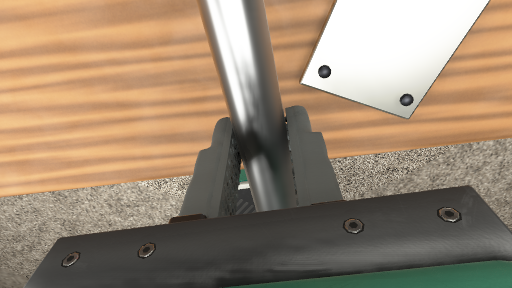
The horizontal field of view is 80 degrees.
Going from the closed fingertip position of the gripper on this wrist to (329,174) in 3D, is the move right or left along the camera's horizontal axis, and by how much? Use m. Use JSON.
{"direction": "right", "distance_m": 0.022}

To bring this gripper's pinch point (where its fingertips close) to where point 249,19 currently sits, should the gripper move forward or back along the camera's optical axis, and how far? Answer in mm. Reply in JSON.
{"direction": "back", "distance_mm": 52}

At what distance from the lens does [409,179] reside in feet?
4.282

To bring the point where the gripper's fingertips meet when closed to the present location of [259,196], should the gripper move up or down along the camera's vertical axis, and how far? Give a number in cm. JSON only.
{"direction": "down", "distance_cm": 3.7}

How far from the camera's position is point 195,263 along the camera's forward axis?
69mm

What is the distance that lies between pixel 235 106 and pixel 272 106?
16 millimetres

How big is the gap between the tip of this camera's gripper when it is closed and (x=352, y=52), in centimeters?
15.2

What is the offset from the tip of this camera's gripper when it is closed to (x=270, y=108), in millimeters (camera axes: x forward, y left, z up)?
(-32, -3, 7)

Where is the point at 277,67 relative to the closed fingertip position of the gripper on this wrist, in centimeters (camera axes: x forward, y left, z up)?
(12.2, -1.6, 6.3)

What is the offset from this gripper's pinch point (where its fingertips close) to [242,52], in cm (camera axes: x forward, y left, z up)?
(-4.7, 0.9, 2.6)

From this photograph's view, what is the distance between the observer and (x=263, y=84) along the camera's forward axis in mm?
126

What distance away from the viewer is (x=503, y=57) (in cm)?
27.8

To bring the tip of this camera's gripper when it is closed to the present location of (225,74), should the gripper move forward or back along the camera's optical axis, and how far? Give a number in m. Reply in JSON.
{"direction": "back", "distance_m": 0.039}

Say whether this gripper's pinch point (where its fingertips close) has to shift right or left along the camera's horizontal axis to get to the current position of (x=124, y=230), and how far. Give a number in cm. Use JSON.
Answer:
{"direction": "left", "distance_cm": 4.0}

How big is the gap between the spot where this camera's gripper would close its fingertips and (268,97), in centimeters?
3.6

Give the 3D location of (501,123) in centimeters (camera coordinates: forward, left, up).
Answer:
(31.4, -25.3, 2.1)

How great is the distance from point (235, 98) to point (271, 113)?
17mm

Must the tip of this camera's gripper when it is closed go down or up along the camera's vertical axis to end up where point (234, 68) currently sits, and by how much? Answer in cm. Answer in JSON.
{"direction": "up", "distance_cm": 2.1}

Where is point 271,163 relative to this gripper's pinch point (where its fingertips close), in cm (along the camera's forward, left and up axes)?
(-1.9, -0.4, -1.8)

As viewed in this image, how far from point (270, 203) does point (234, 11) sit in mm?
95
